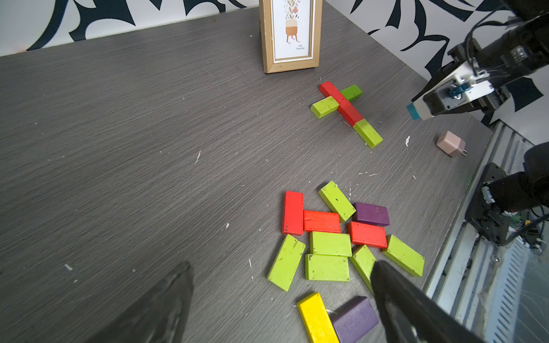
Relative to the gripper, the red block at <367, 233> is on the right.
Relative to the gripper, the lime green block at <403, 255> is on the right.
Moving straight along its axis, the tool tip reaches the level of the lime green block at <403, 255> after 13.9 cm.
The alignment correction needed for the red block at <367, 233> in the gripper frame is 13.4 cm to the right and 13.3 cm down.
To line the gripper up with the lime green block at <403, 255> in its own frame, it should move 18.8 cm to the right and 15.9 cm down.
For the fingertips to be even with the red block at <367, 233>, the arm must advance 15.5 cm.
